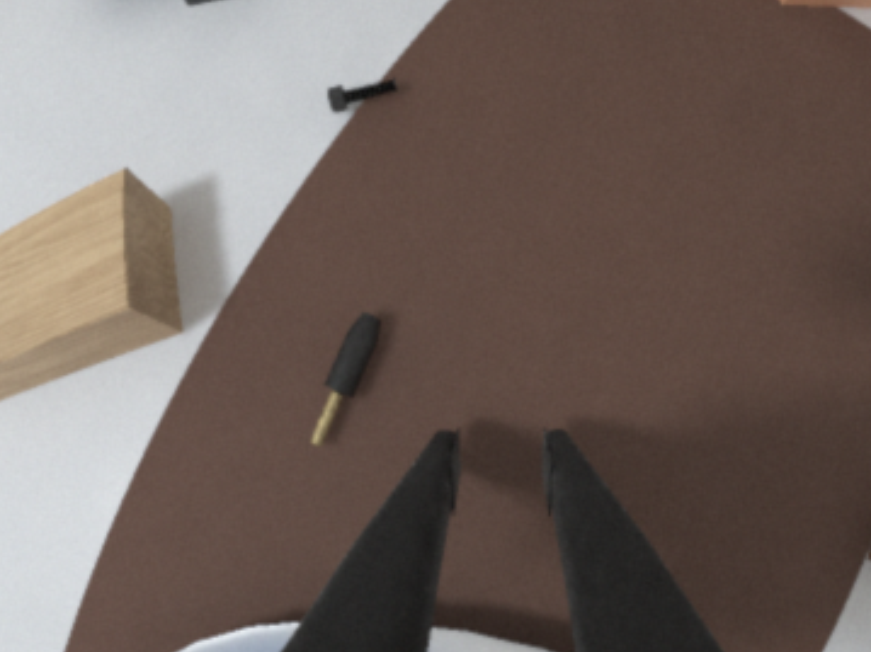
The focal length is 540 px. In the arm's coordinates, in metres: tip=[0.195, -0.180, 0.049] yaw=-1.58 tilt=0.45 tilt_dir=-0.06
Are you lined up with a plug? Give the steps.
Plug: at (348, 369)
Going straight down, the gripper lands at: (500, 451)
Error right in the picture ≈ -0.046 m
Error up in the picture ≈ 0.024 m
Picture right, in the arm's axes = (cos(yaw), sin(yaw)) = (cos(-1.58), sin(-1.58)) = (-0.009, -1.000)
Picture up, in the arm's axes = (-sin(yaw), cos(yaw)) = (1.000, -0.009)
Move = error right * picture right + error up * picture up = -0.046 * (-0.009, -1.000) + 0.024 * (1.000, -0.009) = (0.024, 0.046) m
Goal = tip + move = (0.195, -0.180) + (0.024, 0.046) = (0.219, -0.134) m
Length of the move = sqrt(0.024^2 + 0.046^2) = 0.052 m
Lined up (within 0.02 m)? 0.052 >= 0.02, so no
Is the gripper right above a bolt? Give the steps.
Bolt: at (357, 95)
Going straight down, the gripper lands at: (500, 451)
Error right in the picture ≈ -0.053 m
Error up in the picture ≈ 0.127 m
Picture right, in the arm's axes = (cos(yaw), sin(yaw)) = (cos(-1.58), sin(-1.58)) = (-0.009, -1.000)
Picture up, in the arm's axes = (-sin(yaw), cos(yaw)) = (1.000, -0.009)
Move = error right * picture right + error up * picture up = -0.053 * (-0.009, -1.000) + 0.127 * (1.000, -0.009) = (0.127, 0.052) m
Goal = tip + move = (0.195, -0.180) + (0.127, 0.052) = (0.322, -0.128) m
Length of the move = sqrt(0.127^2 + 0.052^2) = 0.137 m
Lined up (within 0.02 m)? 0.137 >= 0.02, so no
